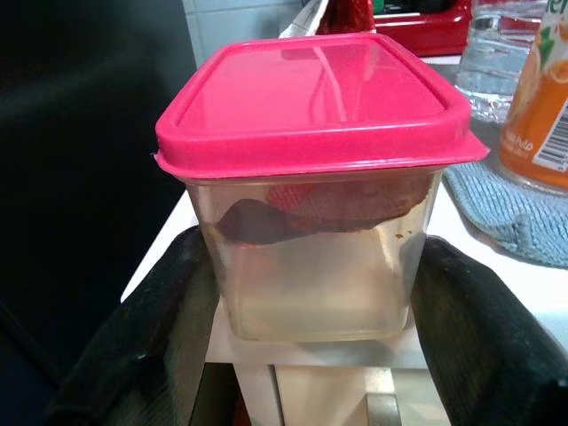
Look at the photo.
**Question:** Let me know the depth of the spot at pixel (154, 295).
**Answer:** ~67 millimetres

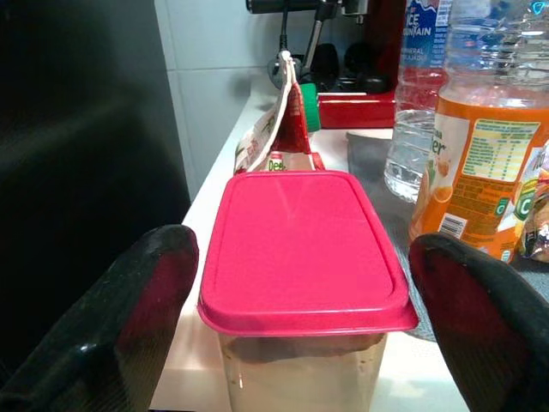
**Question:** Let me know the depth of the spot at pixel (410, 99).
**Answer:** ~242 millimetres

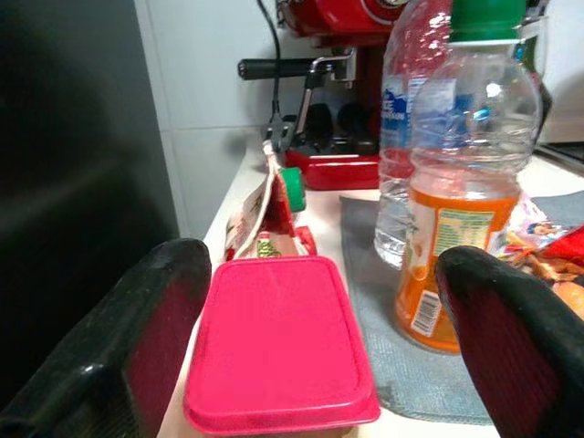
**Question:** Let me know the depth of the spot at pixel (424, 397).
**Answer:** ~193 millimetres

